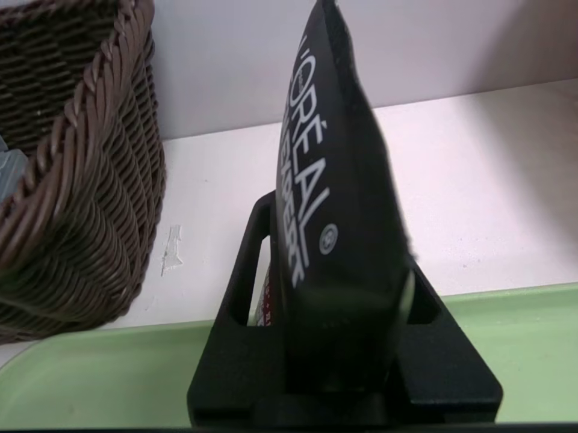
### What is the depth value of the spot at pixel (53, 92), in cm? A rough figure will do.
It's 25 centimeters away.

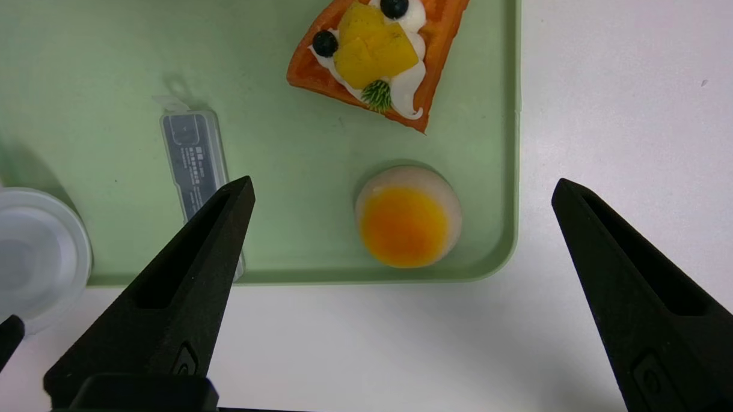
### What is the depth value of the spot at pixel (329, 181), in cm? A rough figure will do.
It's 27 centimeters away.

